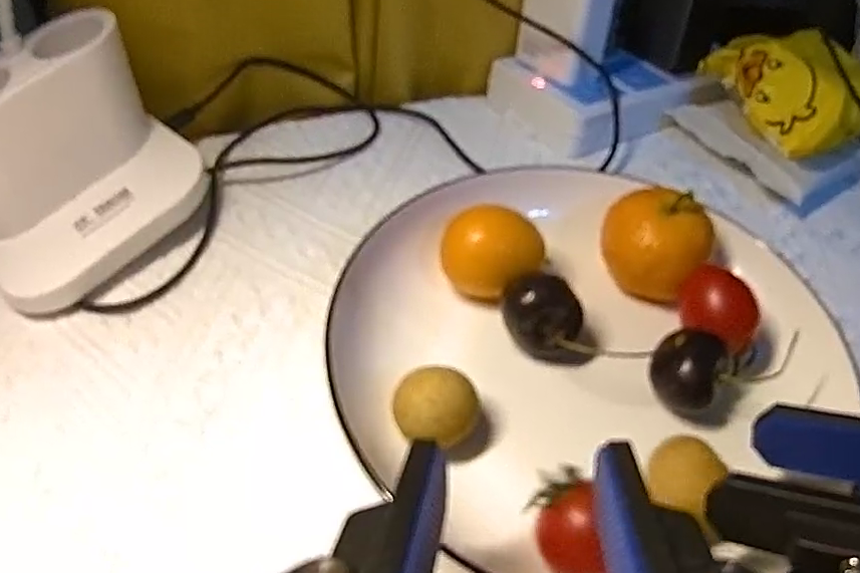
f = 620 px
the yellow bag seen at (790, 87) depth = 11.8in.
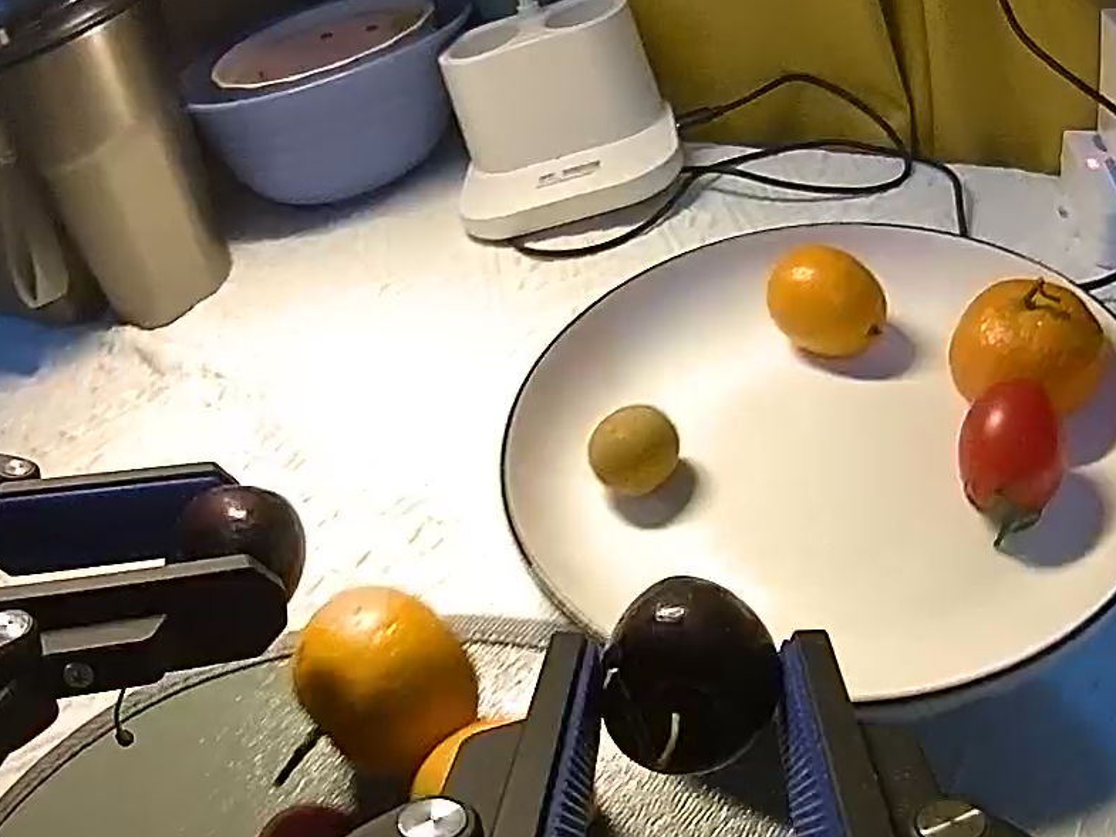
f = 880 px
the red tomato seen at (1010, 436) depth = 7.9in.
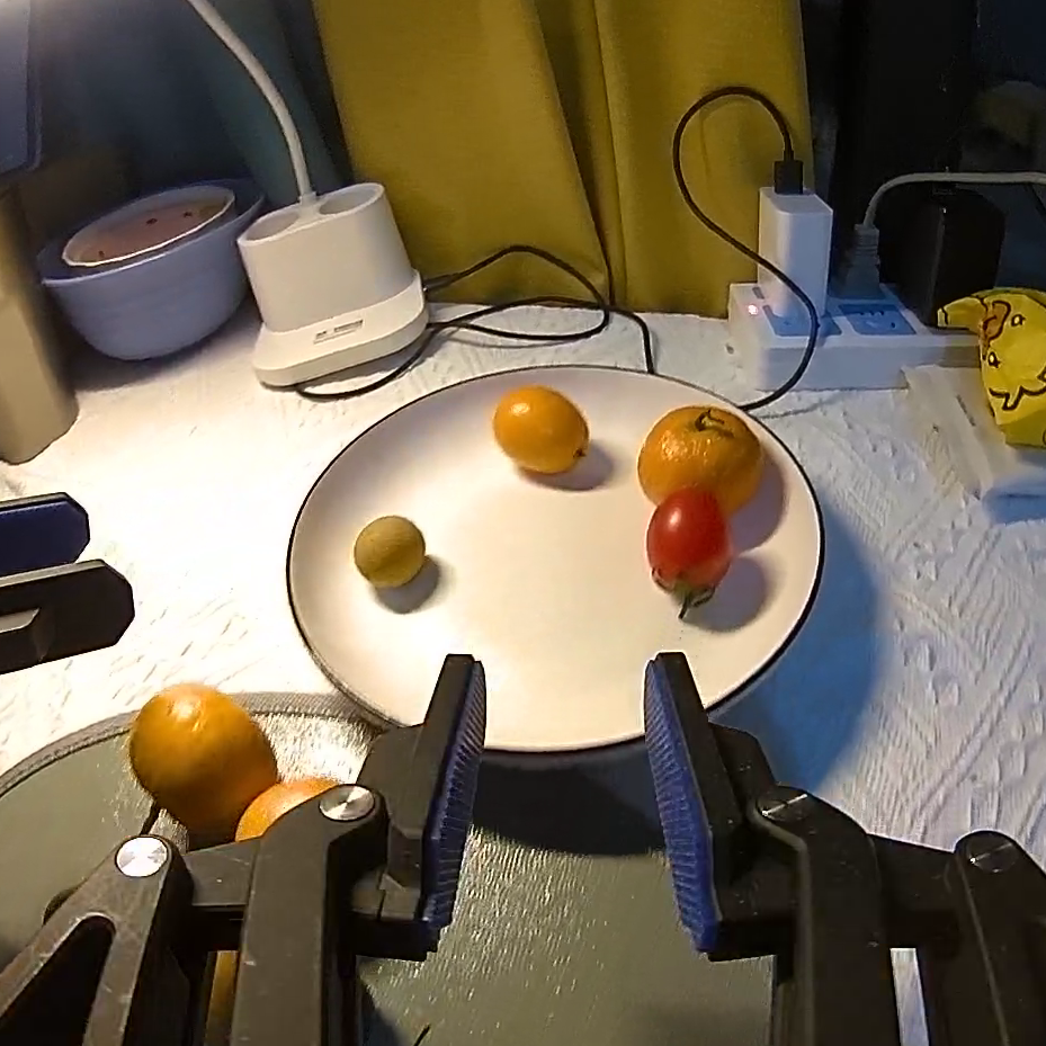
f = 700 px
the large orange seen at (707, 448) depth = 9.0in.
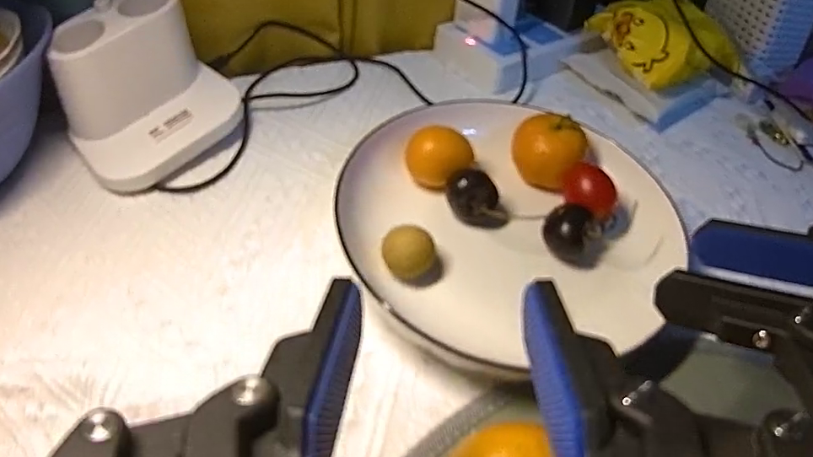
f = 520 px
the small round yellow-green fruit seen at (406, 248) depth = 8.7in.
